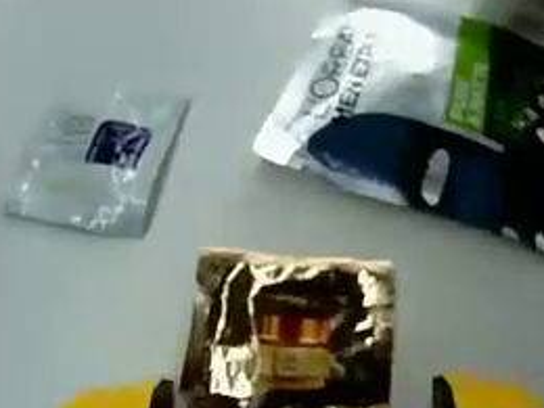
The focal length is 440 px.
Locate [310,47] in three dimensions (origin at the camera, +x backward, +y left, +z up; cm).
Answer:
(-18.6, -1.7, 6.9)

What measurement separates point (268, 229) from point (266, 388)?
52mm

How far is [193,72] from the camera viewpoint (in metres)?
0.18

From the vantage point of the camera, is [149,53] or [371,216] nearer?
[371,216]

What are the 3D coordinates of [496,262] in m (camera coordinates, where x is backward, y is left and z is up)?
(-0.140, -0.078, -0.021)

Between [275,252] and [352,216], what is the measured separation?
0.03m

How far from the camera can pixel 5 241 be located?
14.5cm

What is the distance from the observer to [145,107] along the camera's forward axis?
0.17 meters

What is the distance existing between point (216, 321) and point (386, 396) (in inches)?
2.23

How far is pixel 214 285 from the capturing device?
0.453ft

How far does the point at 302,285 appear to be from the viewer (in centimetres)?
13.8

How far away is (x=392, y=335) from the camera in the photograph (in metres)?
0.13

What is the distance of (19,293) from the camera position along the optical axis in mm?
137

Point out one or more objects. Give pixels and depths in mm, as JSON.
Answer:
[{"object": "gold sachet", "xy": [287, 352], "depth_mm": 128}]

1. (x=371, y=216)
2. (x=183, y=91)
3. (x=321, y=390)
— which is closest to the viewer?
(x=321, y=390)

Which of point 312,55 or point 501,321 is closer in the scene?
point 501,321

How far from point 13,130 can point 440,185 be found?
176mm

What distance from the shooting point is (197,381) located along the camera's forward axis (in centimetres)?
12.4
